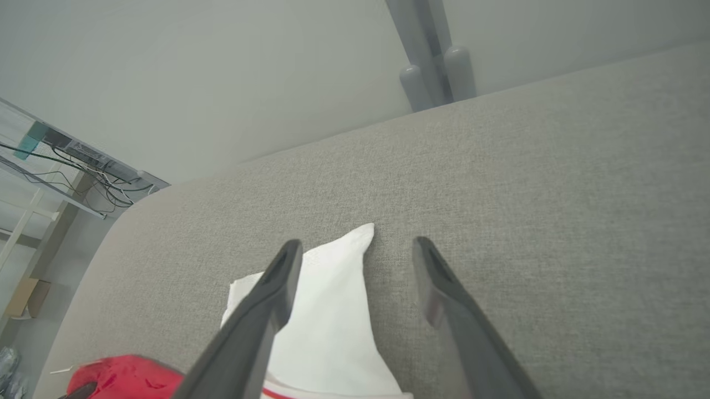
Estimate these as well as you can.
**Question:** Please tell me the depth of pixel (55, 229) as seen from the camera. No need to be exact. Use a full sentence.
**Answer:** In this image, the depth of pixel (55, 229) is roughly 1.61m.

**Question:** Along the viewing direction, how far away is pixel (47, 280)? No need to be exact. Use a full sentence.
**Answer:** Along the camera's viewing axis, pixel (47, 280) is 1.48m out.

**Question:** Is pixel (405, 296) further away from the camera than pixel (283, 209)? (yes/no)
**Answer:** no

